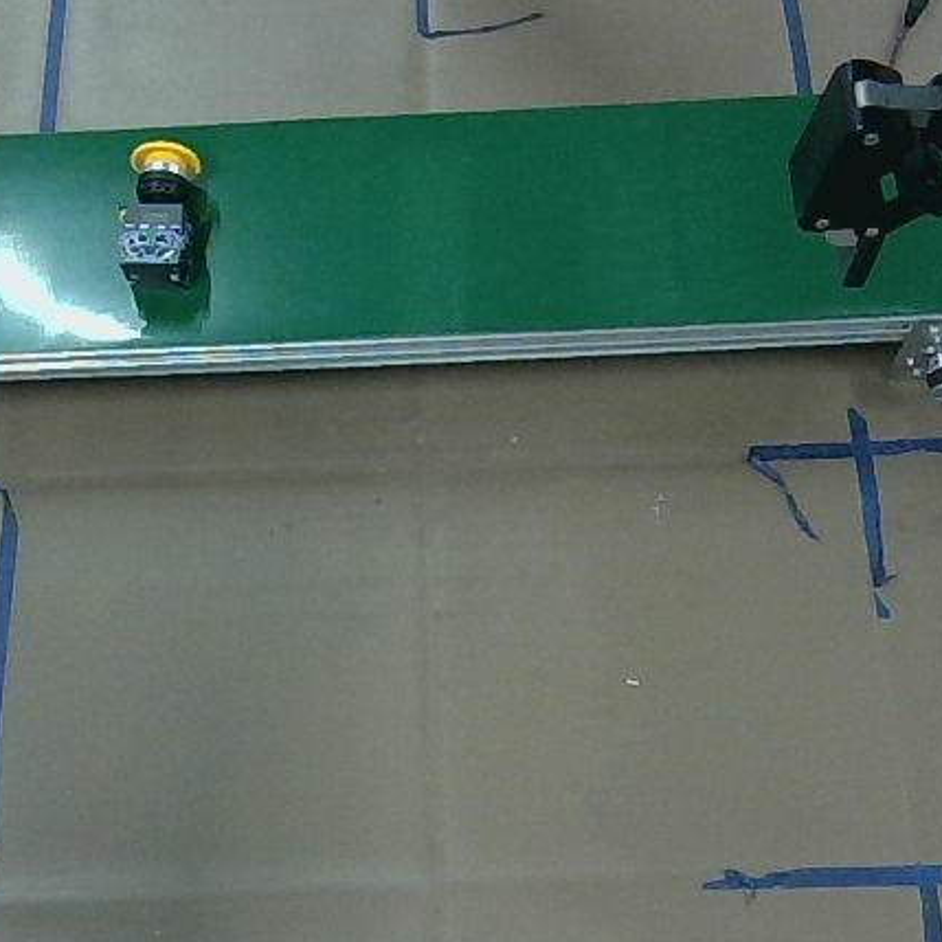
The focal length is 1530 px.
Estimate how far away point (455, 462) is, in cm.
88.5
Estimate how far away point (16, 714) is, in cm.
83.7
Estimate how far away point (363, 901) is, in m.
0.79
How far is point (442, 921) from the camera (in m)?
0.78
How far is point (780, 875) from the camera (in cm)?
77.7
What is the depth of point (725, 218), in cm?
86.5
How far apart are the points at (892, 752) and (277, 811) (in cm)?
32.4
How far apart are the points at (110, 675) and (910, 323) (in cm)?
47.8
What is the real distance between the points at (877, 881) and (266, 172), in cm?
51.3
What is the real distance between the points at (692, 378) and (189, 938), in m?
0.42
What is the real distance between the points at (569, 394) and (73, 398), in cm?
29.4
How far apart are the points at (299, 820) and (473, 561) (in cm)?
17.3
